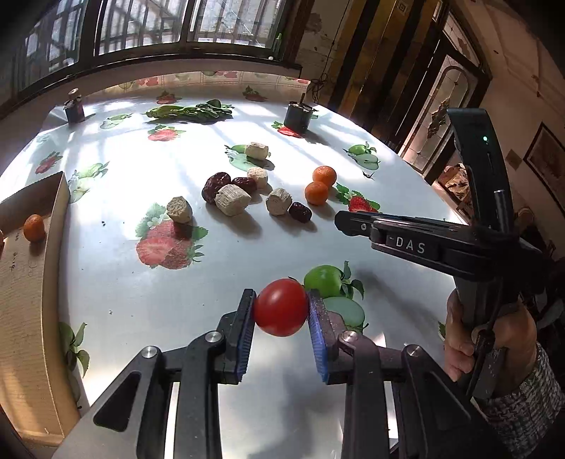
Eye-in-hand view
Under the convention that brightness falls off with distance from the lens in a depth image, which object shows up more dimly, the orange located at column 316, row 191 or the red tomato located at column 281, row 305?
A) the red tomato B) the orange
B)
If the photo were flipped upside down, which of the orange located at column 316, row 191 or the red tomato located at column 281, row 305 would end up nearer the top edge?
A) the red tomato B) the orange
A)
